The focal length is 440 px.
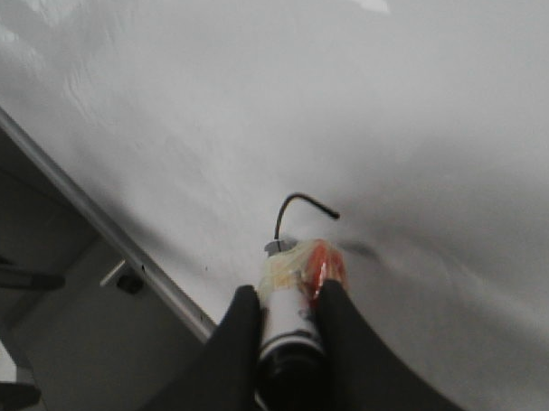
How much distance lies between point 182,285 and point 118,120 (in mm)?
111

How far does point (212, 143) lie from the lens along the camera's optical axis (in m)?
0.225

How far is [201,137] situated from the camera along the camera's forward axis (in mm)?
229

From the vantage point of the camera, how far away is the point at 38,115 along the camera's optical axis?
36.2 centimetres

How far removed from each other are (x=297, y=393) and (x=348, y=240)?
0.356 ft

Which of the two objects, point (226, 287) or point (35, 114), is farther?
point (35, 114)

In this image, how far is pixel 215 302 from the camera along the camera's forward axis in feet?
0.867

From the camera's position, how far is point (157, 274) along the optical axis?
303 millimetres

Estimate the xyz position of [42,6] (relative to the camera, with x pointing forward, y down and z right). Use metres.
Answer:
(0.304, -0.135, -0.157)

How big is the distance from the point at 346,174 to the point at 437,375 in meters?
0.088

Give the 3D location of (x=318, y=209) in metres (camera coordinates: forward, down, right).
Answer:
(0.192, 0.002, 0.019)

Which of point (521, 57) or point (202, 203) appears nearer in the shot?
point (521, 57)

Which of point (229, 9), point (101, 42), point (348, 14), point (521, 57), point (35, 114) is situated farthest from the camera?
point (35, 114)

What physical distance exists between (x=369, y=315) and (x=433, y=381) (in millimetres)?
35

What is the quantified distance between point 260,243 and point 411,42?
4.70 inches

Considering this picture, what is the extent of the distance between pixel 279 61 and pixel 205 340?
17.8 centimetres

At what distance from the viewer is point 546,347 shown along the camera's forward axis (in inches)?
5.77

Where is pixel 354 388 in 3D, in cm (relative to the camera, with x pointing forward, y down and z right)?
(6.9, 2.8, 1.2)

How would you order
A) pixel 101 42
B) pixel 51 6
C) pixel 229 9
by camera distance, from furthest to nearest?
pixel 51 6 → pixel 101 42 → pixel 229 9

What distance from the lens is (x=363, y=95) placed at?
0.162 meters

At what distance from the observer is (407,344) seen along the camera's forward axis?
0.602ft

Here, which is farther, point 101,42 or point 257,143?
point 101,42

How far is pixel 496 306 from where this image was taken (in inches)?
6.05
